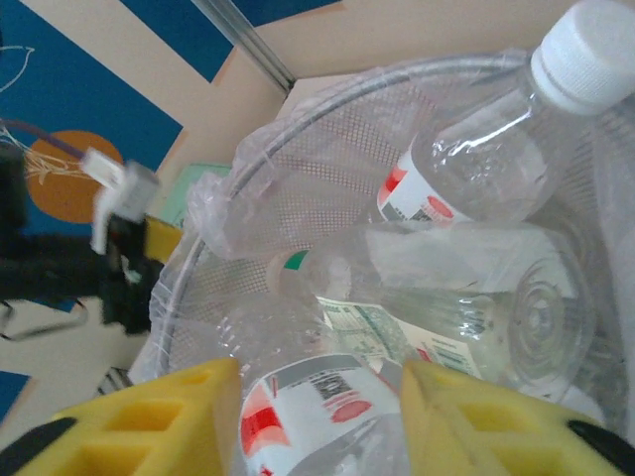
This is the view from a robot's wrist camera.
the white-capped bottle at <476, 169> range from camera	15.3 centimeters
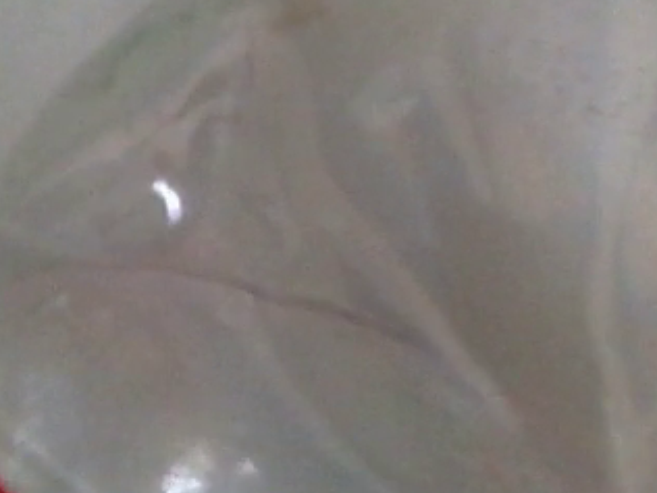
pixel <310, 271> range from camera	9.4 centimeters
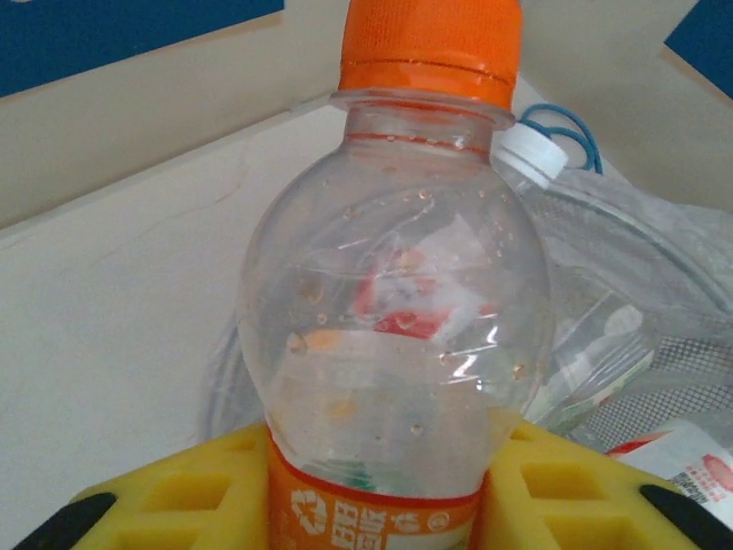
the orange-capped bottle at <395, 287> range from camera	5.8 centimeters
